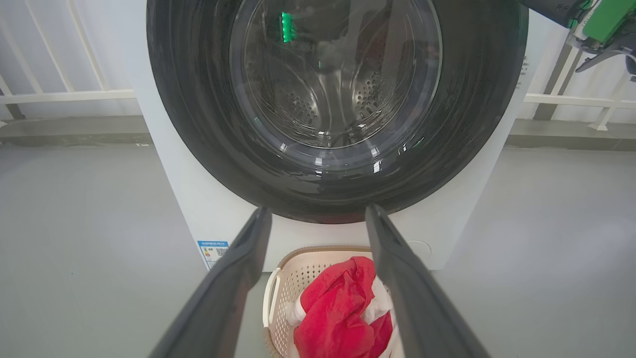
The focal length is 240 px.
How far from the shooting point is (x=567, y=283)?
56.6 cm

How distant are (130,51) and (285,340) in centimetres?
51.3

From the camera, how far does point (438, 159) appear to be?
37.3 centimetres

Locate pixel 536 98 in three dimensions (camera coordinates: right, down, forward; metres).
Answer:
(1.190, -0.405, 1.252)

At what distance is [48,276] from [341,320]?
0.82m

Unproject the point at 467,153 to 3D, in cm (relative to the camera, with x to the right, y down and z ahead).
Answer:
(22.7, -2.9, 35.9)

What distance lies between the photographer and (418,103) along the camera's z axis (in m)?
0.37

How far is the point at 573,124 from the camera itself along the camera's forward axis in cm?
132.7

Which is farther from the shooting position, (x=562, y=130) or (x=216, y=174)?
(x=562, y=130)

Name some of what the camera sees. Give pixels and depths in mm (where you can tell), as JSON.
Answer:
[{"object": "almost-shut washing machine door", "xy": [198, 125], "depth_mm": 361}, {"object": "white railing", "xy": [66, 95], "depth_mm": 1197}, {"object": "raised grey kerb", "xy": [70, 130]}]

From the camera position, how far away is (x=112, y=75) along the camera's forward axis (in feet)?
3.77

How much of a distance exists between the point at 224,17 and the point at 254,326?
0.56 m

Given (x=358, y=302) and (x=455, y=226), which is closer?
(x=358, y=302)

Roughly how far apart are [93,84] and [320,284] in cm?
151.3

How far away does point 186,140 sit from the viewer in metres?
0.37

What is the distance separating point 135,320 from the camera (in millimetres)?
530

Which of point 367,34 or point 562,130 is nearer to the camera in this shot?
point 367,34

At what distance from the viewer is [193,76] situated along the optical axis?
0.33 metres
